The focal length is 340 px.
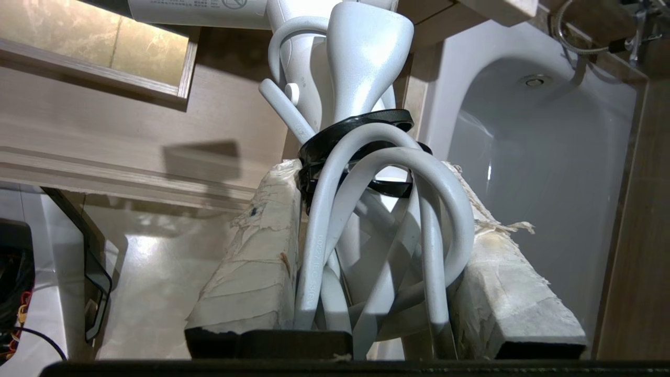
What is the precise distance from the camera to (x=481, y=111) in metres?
0.981

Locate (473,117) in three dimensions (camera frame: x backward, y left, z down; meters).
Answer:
(-1.011, -0.411, -0.215)

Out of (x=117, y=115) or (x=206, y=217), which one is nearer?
(x=117, y=115)

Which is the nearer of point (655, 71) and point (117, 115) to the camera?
point (117, 115)

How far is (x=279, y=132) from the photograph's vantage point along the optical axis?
769mm

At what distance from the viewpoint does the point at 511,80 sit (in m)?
0.784

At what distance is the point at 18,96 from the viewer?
0.571m

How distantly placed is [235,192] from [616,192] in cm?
97.5

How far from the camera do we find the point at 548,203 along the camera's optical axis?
0.951m

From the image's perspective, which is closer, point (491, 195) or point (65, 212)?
point (65, 212)

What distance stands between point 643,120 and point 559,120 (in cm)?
24.1

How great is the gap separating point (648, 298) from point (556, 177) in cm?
37.4

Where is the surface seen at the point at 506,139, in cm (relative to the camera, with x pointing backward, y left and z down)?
(-104.3, -53.0, -15.2)

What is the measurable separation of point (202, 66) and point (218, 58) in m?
0.037

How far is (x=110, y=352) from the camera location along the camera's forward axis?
0.883 m

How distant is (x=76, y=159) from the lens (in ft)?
2.011

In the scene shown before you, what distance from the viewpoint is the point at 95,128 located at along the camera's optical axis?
0.621 m

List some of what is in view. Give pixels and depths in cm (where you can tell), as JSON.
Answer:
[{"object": "black tie", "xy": [328, 142]}, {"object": "white bathtub", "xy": [534, 151], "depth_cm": 98.3}]
